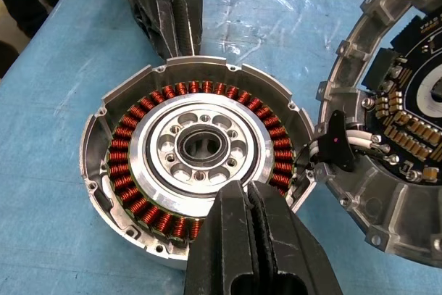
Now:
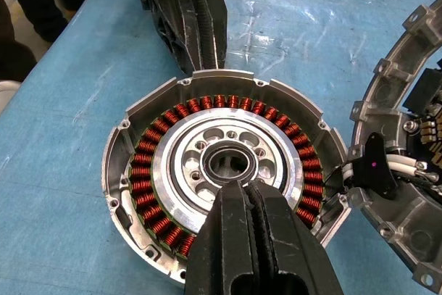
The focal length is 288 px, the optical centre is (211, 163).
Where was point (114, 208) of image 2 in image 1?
[92, 190]
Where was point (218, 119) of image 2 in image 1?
[192, 104]
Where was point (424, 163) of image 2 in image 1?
[379, 136]
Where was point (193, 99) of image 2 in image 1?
[169, 86]
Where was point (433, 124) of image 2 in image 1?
[386, 99]
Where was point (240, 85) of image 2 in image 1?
[214, 70]
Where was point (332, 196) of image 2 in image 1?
[302, 173]
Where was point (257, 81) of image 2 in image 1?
[230, 66]
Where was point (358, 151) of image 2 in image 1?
[323, 129]
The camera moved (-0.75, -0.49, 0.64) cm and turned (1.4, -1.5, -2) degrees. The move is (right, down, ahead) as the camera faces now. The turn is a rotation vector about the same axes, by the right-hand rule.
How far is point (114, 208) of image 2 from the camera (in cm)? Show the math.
Match in image 1: (92, 190)
Lens distortion: small
Without the rotation = (92, 190) rotated by (-1.4, 1.5, 2) degrees = (99, 193)
Parallax in x = 99 - 114 = -15 px
Pixels from centre = 99 - 211 = -112 px
Depth = (focal length * move right - pixels from centre * move ahead) / parallax = (288 * (-0.75) - (-112) * 0.64) / (-15) = (-216 - (-71.68)) / (-15) = -144.32 / (-15) = 9.6 cm
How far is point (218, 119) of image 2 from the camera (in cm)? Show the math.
Match in image 1: (192, 104)
Lens distortion: small
Without the rotation = (192, 104) rotated by (-1.4, 1.5, 2) degrees = (202, 111)
Parallax in x = 202 - 218 = -16 px
Pixels from centre = 202 - 211 = -9 px
Depth = (focal length * move right - pixels from centre * move ahead) / parallax = (288 * (-0.75) - (-9) * 0.64) / (-16) = (-216 - (-5.76)) / (-16) = -210.24 / (-16) = 13.1 cm
